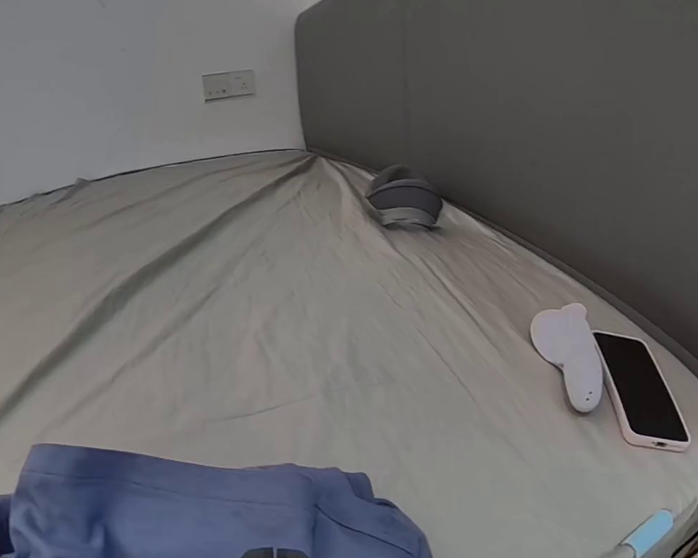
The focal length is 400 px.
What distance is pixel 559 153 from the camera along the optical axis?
497 mm

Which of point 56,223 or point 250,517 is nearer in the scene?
point 250,517

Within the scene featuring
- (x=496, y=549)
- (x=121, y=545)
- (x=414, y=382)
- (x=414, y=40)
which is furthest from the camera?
(x=414, y=40)

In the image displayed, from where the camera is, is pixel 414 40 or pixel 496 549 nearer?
pixel 496 549

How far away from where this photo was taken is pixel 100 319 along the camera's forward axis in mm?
384

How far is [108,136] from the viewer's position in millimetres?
1172

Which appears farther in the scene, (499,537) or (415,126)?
(415,126)

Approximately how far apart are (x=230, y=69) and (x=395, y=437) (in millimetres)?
1376

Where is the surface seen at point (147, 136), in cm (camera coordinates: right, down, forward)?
(-65.7, -52.8, 123.5)

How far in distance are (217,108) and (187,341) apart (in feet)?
3.922

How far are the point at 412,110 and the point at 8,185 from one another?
1306 millimetres

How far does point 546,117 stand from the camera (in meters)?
0.499

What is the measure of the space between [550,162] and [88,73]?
133.3 cm

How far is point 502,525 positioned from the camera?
0.199 m

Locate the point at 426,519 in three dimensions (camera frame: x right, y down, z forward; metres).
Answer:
(0.050, 0.135, 0.203)

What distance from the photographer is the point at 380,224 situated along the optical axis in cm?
64.4

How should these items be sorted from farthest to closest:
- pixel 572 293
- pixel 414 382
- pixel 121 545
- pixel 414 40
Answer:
pixel 414 40
pixel 572 293
pixel 414 382
pixel 121 545

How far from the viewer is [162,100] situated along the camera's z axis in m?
1.210

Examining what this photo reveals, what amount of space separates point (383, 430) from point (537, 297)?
291mm

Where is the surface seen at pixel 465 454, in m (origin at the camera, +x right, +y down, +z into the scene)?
(0.083, 0.113, 0.249)

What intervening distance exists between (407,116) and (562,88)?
0.374m

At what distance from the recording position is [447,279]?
0.476 metres

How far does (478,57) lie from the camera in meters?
0.576
